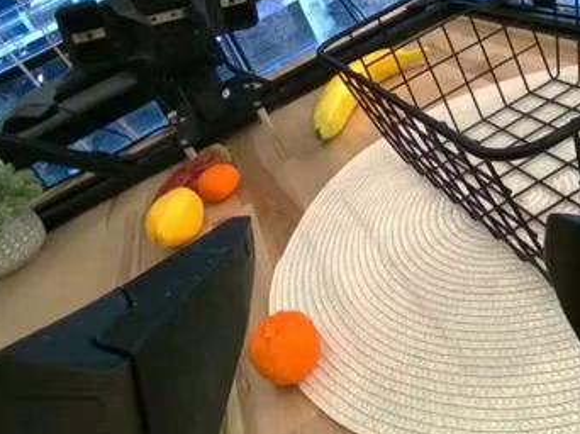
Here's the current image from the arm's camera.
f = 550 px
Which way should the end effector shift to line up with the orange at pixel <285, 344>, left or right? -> left
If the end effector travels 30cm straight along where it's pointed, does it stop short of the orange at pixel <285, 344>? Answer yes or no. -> No
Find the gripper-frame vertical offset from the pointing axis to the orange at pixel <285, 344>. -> Down 16.2cm
